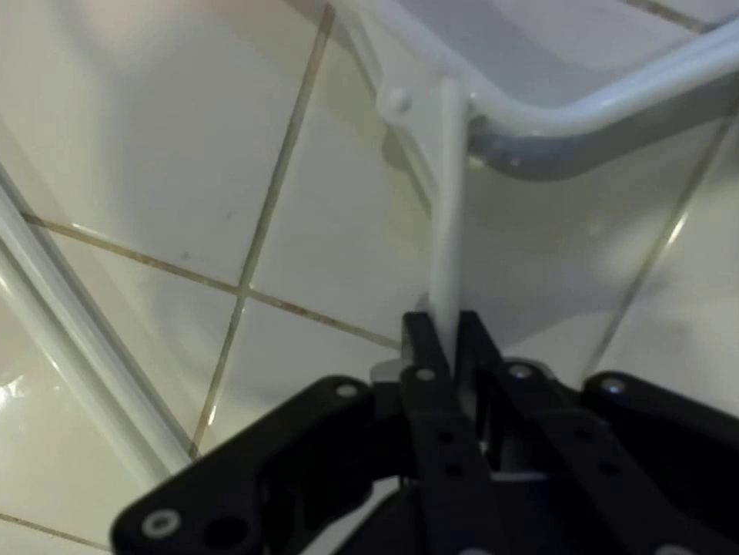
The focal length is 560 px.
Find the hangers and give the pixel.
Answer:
(452, 193)

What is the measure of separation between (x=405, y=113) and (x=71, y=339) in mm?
127

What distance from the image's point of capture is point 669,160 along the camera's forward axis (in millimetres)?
164

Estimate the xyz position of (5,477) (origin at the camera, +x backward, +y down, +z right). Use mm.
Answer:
(-196, 72, -130)

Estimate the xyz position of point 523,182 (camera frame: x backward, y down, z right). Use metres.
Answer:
(-0.166, -0.027, 0.044)

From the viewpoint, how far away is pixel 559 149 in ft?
0.534

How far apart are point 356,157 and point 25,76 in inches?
3.74

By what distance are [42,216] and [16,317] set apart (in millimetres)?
36

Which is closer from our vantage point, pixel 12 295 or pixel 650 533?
pixel 650 533

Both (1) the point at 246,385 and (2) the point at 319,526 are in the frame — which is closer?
(2) the point at 319,526

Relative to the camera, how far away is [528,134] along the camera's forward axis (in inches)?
6.17

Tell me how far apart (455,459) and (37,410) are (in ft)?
0.524

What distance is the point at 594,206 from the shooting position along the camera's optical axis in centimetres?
16.8

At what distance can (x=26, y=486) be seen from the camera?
197 millimetres

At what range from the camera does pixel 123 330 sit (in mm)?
179

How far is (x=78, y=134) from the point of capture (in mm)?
159

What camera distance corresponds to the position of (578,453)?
0.309 ft

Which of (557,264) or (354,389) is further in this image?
(557,264)
